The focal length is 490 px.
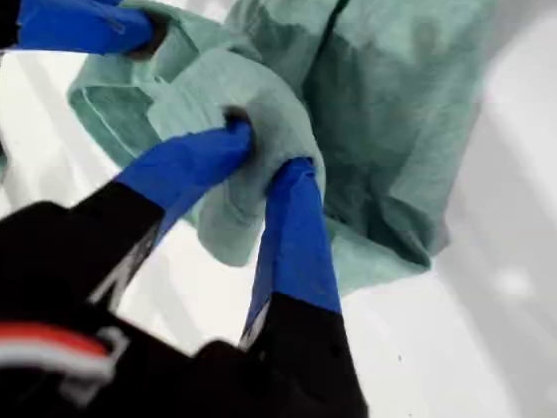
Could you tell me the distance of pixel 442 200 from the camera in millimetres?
248

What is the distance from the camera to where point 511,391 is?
24.6 cm

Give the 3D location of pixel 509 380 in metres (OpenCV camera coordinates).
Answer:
(0.114, 0.085, 0.246)

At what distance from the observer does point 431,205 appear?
0.248 metres

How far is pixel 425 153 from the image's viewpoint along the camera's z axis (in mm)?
241

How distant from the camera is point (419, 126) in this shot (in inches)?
9.39

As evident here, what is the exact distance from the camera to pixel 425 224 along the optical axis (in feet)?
0.820

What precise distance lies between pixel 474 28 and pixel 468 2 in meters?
0.011

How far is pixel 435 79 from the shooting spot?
0.229m

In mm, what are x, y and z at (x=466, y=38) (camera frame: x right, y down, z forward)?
(84, -76, 218)

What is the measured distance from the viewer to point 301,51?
25.4 cm

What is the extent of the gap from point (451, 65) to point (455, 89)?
0.037 feet

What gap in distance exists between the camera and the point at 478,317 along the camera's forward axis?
0.251 metres

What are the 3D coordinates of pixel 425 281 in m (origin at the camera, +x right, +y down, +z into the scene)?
(0.080, 0.039, 0.267)
